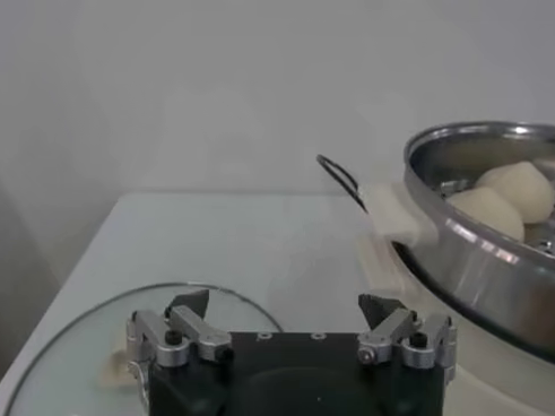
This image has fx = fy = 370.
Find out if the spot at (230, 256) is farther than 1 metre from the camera no
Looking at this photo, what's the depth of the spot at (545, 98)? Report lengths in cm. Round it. 64
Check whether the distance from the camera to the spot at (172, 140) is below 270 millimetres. no
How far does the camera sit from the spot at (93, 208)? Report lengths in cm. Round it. 69
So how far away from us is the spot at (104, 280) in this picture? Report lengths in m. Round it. 0.49
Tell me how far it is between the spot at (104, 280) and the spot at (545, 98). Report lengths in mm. 758
